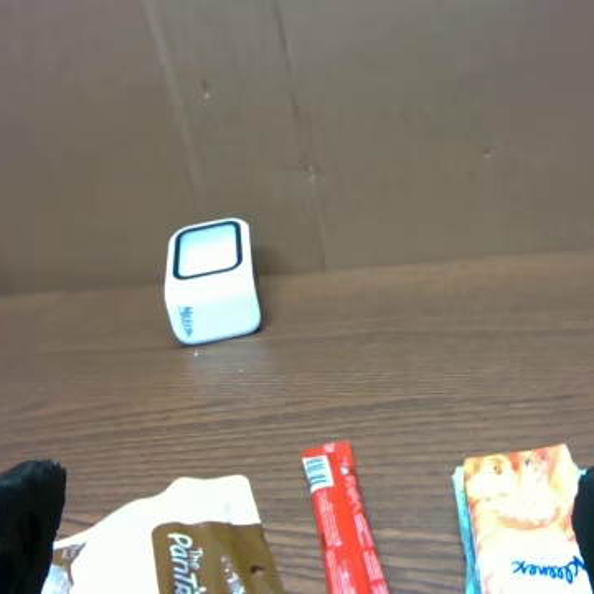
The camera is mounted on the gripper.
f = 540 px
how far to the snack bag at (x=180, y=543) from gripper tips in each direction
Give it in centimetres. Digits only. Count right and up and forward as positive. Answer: [-7.5, -16.8, +13.1]
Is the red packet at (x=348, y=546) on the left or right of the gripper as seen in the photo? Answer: right
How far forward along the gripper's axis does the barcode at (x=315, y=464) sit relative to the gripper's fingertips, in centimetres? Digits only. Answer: 19.4
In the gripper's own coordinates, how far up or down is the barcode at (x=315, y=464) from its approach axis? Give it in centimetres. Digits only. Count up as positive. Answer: -16.9
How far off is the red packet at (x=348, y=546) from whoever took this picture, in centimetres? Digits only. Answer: 28.3
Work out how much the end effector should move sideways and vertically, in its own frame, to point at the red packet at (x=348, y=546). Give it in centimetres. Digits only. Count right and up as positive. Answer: [+1.4, -16.9]
